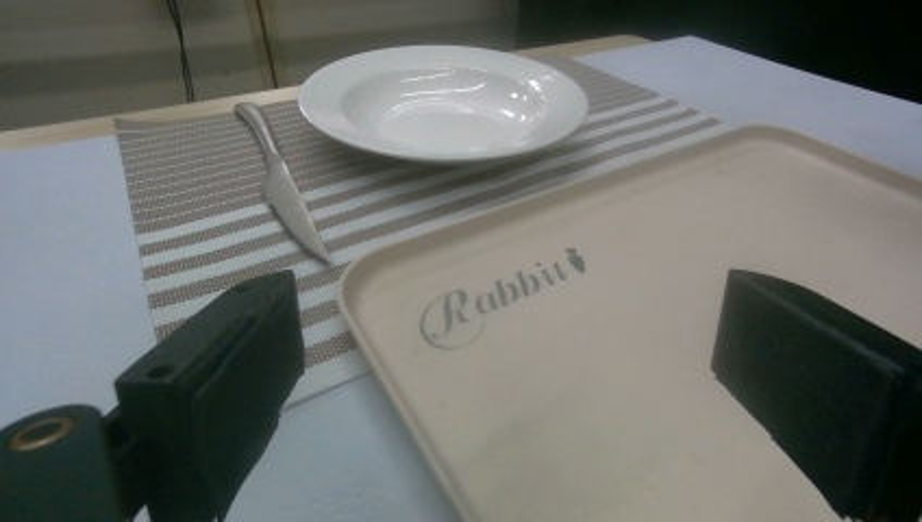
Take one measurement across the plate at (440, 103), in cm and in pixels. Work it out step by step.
Actual size ≈ 20.1 cm
Opposite edges: (301, 104), (586, 104)
Size in the image = 586 - 301 = 285 px
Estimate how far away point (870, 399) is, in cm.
6.3
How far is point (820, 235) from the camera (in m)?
0.286
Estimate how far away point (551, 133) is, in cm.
31.2
